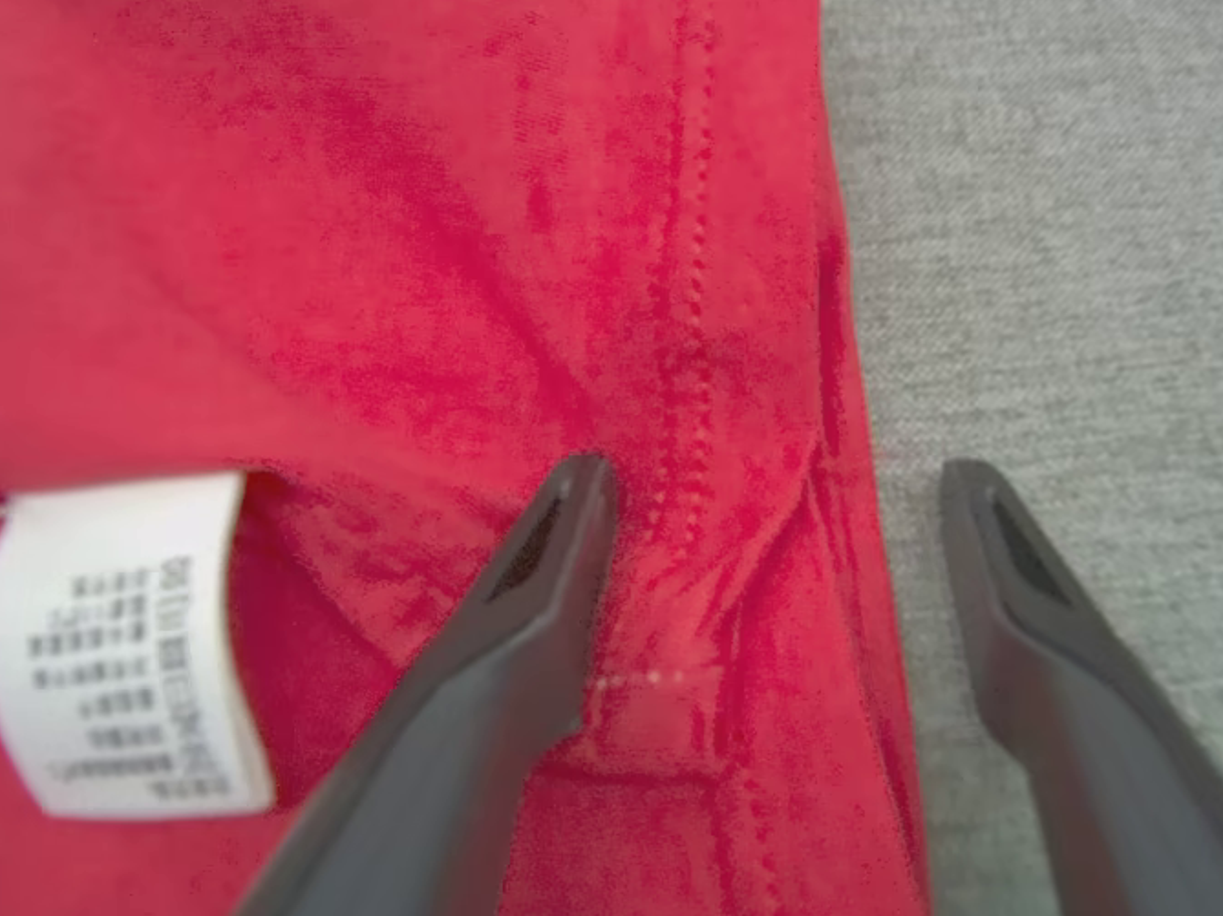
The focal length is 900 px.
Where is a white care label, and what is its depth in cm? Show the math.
Location: (116, 648)
Opposite edges: (103, 485), (135, 820)
Apparent span = sqrt((135 - 103)^2 + (820 - 485)^2) = 337 px
Real span: about 3.1 cm
Distance = focal length * real span / apparent span = 900 * 3.1 / 337 = 8.3 cm
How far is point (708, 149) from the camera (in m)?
0.10
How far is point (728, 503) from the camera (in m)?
0.09
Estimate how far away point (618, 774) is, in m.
0.08
